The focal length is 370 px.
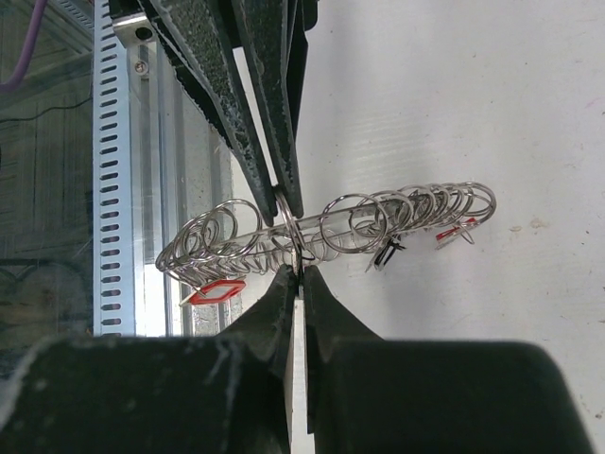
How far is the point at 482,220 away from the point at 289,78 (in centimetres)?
16.1

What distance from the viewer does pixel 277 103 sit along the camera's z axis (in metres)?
0.103

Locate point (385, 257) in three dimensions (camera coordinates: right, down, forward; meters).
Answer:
(0.055, 0.019, 0.249)

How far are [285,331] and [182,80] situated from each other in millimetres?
107

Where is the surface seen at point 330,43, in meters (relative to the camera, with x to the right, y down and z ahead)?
(0.020, -0.143, 0.280)

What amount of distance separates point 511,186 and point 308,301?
19.5 centimetres

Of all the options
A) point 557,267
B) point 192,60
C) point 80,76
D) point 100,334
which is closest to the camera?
point 192,60

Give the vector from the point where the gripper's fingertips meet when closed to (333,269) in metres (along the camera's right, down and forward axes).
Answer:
(0.022, 0.010, 0.106)

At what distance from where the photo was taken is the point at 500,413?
0.099 feet

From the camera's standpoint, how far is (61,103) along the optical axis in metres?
0.802

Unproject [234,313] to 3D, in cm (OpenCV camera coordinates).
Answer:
(-5.1, 6.3, 27.4)

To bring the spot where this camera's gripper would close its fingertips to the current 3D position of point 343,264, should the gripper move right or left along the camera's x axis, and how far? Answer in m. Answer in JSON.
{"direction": "right", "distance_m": 0.029}

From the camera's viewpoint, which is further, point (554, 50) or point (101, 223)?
point (101, 223)

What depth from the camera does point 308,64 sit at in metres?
0.282

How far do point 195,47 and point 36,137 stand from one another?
5.209 ft

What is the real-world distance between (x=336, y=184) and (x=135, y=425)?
24.2cm

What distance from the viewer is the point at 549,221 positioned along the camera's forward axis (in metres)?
0.229

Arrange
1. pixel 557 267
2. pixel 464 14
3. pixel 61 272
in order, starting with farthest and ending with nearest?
pixel 61 272 > pixel 464 14 > pixel 557 267

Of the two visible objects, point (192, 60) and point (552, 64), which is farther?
point (552, 64)

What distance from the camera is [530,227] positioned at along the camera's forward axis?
0.759 ft

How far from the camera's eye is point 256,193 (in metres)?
0.111

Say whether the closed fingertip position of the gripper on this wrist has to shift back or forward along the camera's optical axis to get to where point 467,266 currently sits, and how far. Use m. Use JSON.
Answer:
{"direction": "forward", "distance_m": 0.087}

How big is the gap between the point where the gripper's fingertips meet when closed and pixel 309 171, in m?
0.134

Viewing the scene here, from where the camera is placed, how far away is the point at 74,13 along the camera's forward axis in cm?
81.8

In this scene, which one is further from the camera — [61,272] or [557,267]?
[61,272]

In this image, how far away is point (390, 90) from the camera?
0.867ft

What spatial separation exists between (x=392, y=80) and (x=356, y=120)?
3.9cm
